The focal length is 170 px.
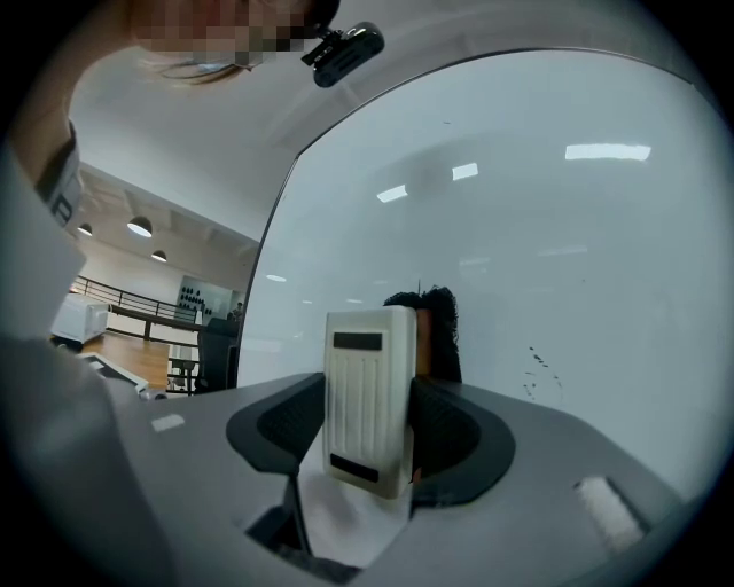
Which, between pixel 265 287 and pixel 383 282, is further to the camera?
pixel 265 287

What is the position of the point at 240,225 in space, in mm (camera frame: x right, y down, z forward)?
(-2128, -1106, 2389)

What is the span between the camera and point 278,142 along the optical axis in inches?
77.24

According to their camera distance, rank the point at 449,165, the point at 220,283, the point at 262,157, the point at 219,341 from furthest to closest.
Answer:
1. the point at 220,283
2. the point at 262,157
3. the point at 219,341
4. the point at 449,165

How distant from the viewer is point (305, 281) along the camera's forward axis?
0.670 feet

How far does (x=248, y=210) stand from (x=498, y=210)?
337.1 centimetres

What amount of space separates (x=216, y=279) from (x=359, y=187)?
7.824 meters

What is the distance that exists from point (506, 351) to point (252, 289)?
1.319 ft

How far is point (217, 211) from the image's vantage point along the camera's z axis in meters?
2.015

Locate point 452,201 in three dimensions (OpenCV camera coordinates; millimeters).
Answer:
(64, -70, 117)

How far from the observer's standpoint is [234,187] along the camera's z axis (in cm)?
202.7

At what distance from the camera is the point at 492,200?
0.098 meters

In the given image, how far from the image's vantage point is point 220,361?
3.847 feet

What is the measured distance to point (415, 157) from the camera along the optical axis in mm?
148

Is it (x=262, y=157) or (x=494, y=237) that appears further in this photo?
(x=262, y=157)

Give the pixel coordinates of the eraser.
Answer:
[367, 394]

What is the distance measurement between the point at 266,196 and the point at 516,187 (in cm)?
339.4

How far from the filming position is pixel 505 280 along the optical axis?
3.41 inches
